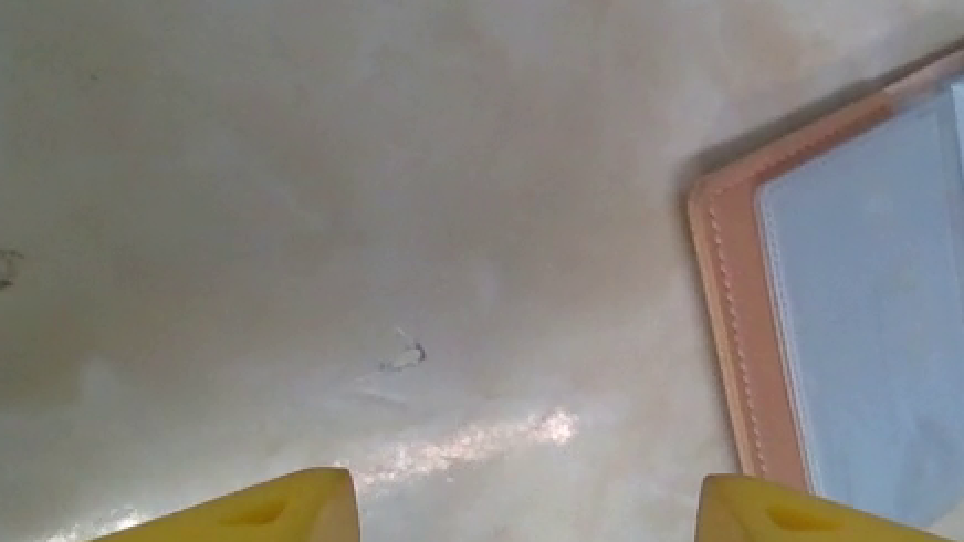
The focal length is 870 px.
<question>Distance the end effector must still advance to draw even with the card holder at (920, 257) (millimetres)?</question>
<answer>95 mm</answer>
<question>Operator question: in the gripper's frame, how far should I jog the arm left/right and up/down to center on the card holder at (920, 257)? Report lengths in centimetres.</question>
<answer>8.5 cm right, 2.2 cm down</answer>
